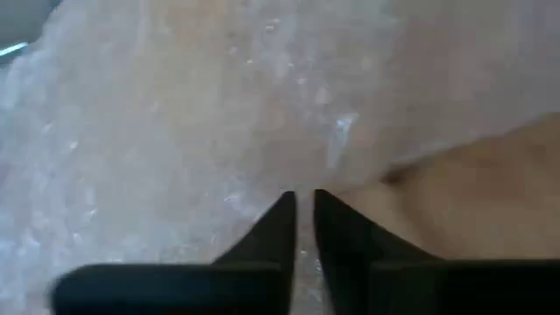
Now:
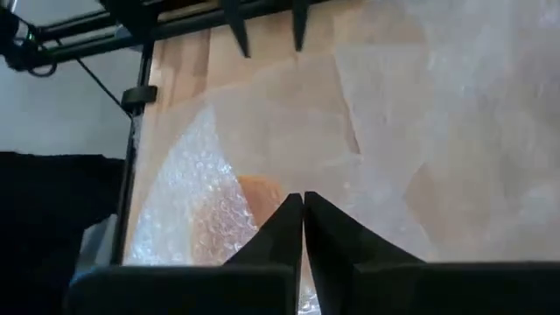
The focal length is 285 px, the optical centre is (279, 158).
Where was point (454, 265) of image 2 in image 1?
on the gripper
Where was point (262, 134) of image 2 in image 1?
out of view
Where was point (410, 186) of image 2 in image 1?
out of view
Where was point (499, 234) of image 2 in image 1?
out of view
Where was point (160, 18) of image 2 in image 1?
out of view
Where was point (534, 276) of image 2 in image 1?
on the gripper
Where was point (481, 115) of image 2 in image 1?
out of view
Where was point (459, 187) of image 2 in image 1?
out of view
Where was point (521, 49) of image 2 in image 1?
out of view
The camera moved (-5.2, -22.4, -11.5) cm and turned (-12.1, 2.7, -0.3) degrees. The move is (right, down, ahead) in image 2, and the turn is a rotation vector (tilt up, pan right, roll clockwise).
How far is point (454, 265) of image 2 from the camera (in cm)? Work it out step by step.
Same point in image 1: it moves with the camera, so can't triangulate
Estimated depth ≈ 3.5 cm
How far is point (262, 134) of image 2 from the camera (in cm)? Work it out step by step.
Same point in image 1: out of view, so can't triangulate
Estimated depth ≈ 33.7 cm
